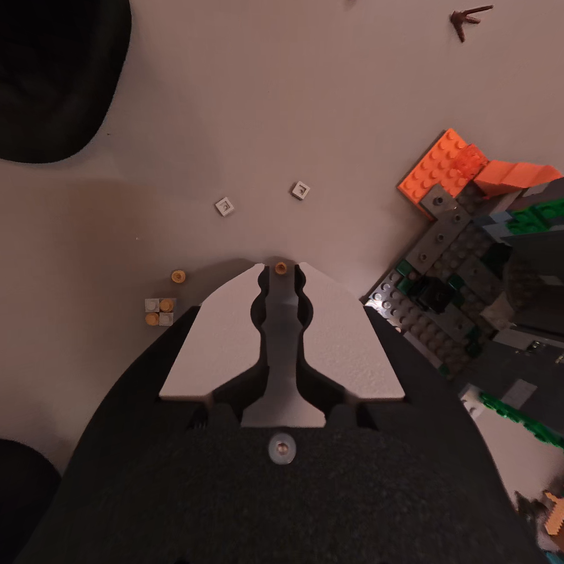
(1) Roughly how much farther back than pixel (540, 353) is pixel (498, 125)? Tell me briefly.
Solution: About 2.5 cm further away.
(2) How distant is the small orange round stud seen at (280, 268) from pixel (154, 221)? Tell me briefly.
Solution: Close to 8.1 cm.
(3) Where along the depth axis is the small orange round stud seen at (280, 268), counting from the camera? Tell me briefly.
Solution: 14.9 cm or so.
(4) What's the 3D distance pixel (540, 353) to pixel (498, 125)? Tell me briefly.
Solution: Straight line: 14.2 cm.
